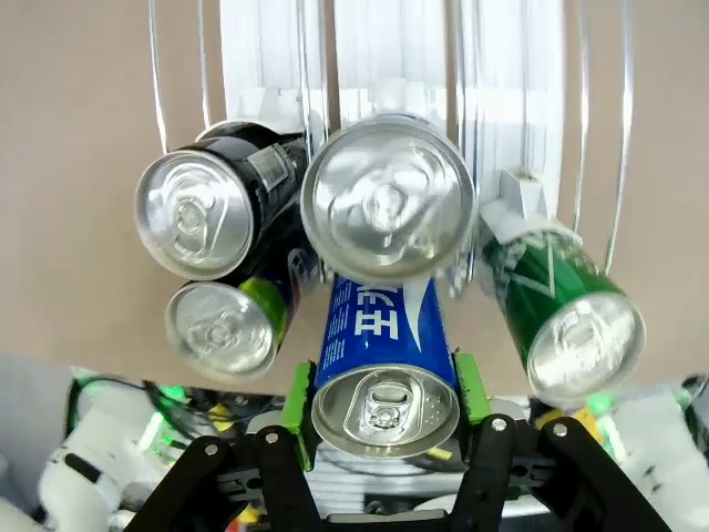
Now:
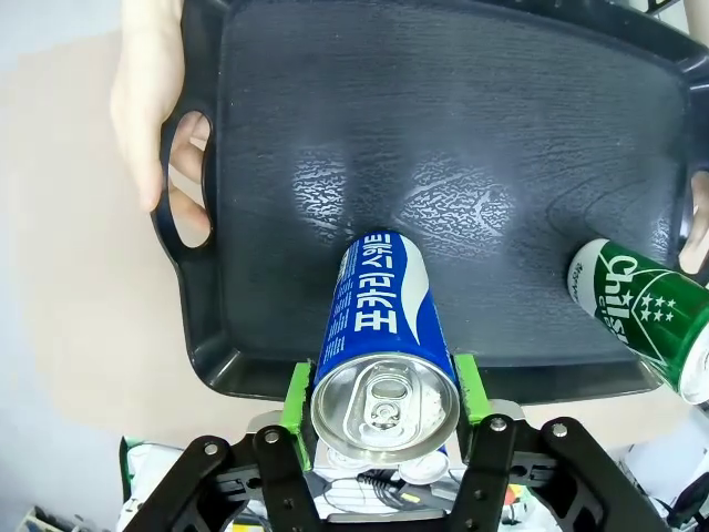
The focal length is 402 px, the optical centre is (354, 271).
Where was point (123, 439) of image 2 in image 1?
[74, 379]
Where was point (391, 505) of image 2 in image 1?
[416, 464]
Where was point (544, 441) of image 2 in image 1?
on the gripper
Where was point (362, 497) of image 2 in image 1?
hidden
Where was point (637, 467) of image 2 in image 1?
[707, 416]
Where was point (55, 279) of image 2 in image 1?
out of view
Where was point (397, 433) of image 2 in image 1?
moved
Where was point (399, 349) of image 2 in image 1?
moved
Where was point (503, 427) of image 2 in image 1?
on the gripper
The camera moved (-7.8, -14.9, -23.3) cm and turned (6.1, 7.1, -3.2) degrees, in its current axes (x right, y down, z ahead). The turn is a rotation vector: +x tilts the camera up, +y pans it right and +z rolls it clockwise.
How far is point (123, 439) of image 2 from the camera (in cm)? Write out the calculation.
Match in image 1: (74, 379)
Lens distortion: too large to triangulate
Depth: about 72.9 cm
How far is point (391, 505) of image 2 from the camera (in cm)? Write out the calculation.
Match in image 1: (416, 464)
Lens distortion: too large to triangulate
Depth: about 76.1 cm
